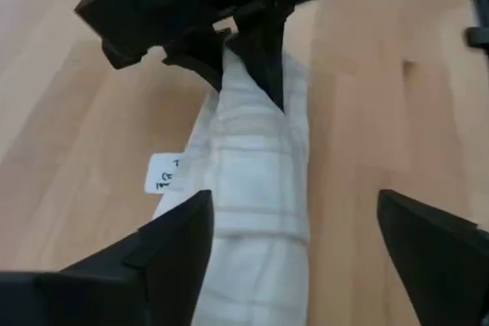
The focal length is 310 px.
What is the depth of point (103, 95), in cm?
28.0
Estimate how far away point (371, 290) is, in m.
0.217
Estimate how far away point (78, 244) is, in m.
0.219
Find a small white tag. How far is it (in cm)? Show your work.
Location: (167, 171)
Edge pixels: (152, 194), (167, 153)
Span in the image = sqrt((167 - 152)^2 + (194 - 153)^2) = 44 px
Physical span: about 3.5 cm
Depth = focal length * physical span / span in the image = 310 * 3.5 / 44 = 24.7 cm
